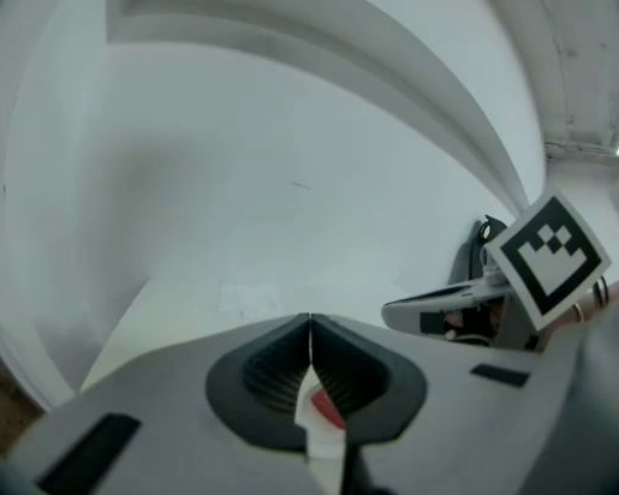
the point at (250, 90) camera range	309 mm
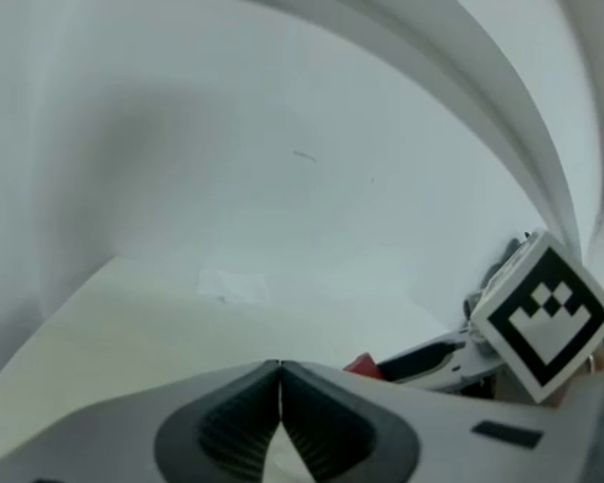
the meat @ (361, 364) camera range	188 mm
